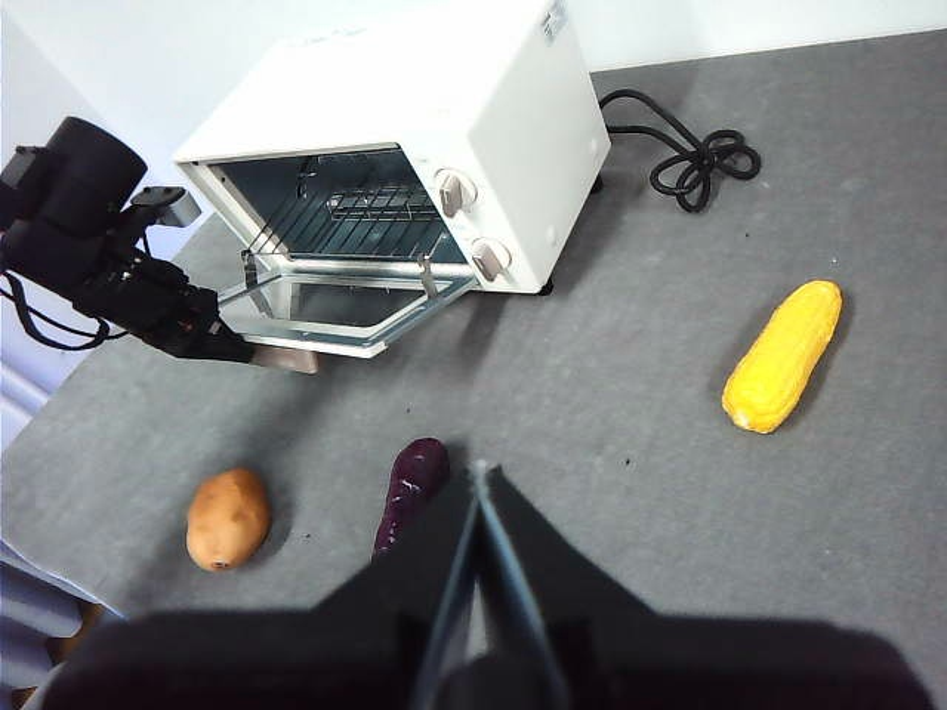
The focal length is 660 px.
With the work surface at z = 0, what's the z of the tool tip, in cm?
I'd estimate 32.7 cm.
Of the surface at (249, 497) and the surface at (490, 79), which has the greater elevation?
The surface at (490, 79) is higher.
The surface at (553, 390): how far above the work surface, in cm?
Its height is 0.0 cm.
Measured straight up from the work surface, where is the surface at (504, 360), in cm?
It's 0.0 cm up.
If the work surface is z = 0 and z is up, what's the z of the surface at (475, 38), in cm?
It's 20.4 cm up.
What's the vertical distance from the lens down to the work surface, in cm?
The camera is at 43.7 cm.
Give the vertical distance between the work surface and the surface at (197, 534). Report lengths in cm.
It's 5.4 cm up.
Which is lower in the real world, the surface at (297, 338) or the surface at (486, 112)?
It's the surface at (297, 338).
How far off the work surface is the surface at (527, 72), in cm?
It's 18.1 cm up.
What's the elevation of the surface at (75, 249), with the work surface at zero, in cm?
It's 25.6 cm up.
